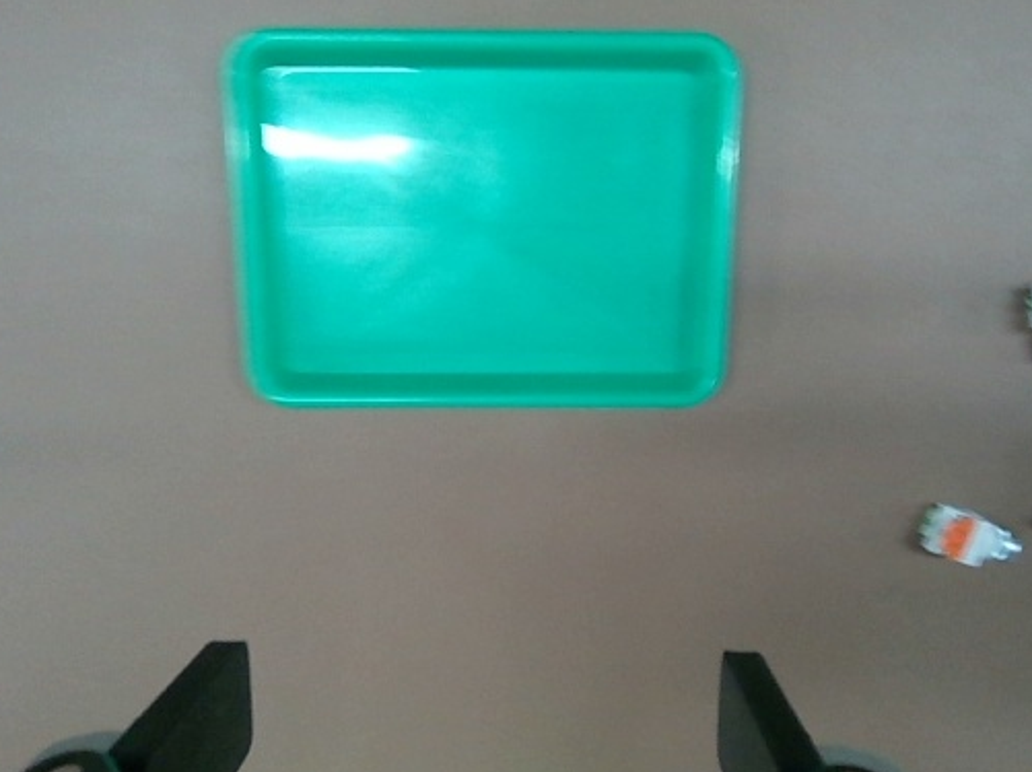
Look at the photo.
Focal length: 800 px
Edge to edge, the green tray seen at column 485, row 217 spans 13.5 inches.
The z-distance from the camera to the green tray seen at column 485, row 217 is 22.3 inches.
